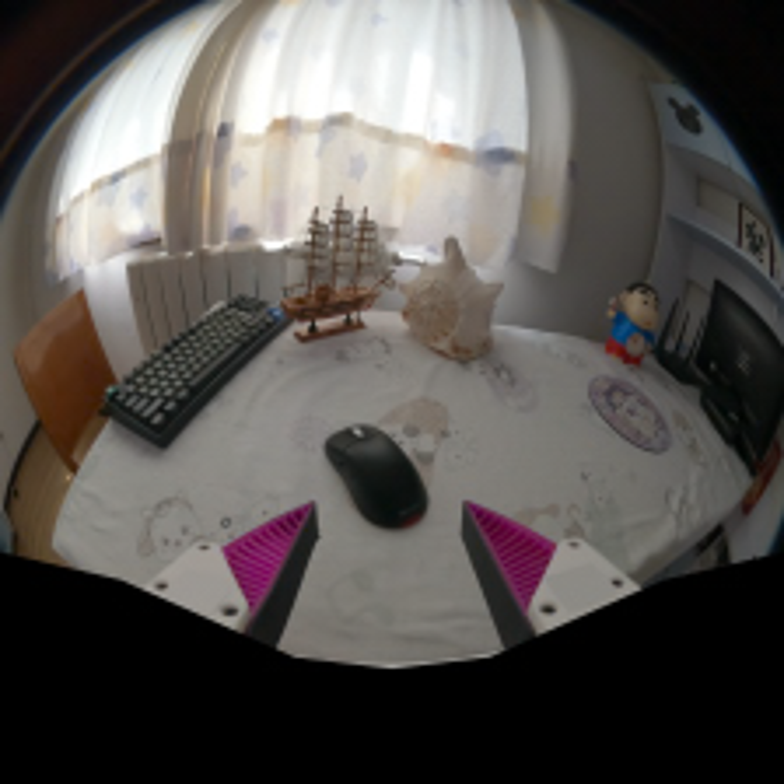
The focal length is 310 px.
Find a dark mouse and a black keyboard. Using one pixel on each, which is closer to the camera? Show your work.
Dark mouse: pixel (386, 484), depth: about 26.0 cm
Black keyboard: pixel (169, 386), depth: about 30.3 cm
Comparison: 26.0 < 30.3
Closer: dark mouse
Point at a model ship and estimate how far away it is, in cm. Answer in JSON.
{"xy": [348, 267], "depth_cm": 46.3}
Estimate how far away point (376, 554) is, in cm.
23.0
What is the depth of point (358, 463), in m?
0.273
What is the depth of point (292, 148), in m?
0.525
